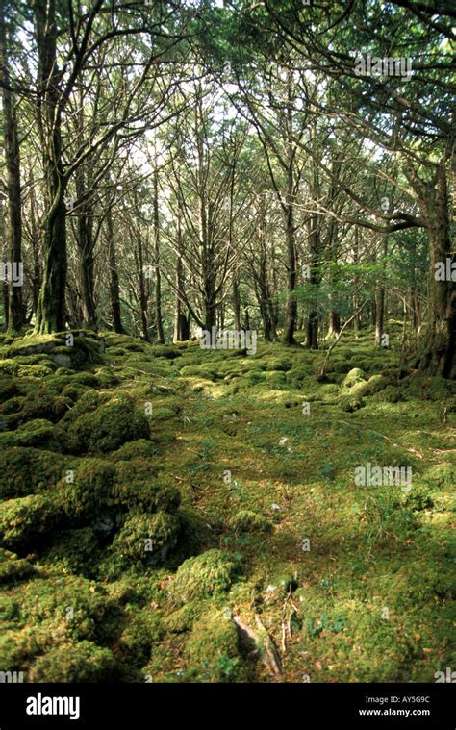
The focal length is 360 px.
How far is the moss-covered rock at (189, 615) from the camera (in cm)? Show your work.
Opposite edges: (168, 632), (205, 601)
True span ~ 33.3 cm
Span in pixels = sqrt((205 - 168)**2 + (632 - 601)**2) = 48 px
Depth = focal length * true span / span in pixels = 360 * 33.3 / 48 = 249.7 cm
